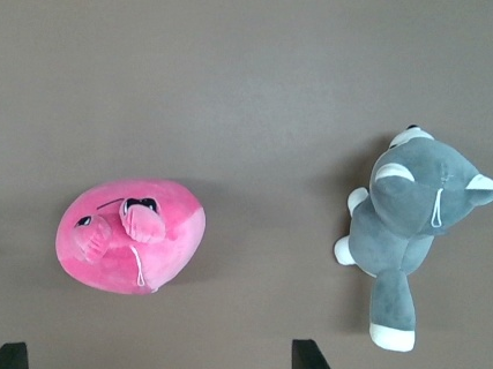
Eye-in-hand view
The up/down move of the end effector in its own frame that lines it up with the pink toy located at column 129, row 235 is 29 millimetres down.
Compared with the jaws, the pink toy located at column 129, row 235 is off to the left.
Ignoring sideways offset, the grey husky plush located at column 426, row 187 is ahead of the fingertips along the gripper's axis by 324 millimetres.
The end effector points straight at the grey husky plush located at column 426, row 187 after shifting 273 millimetres right and 21 millimetres up.
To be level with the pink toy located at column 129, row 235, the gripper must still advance 312 millimetres.
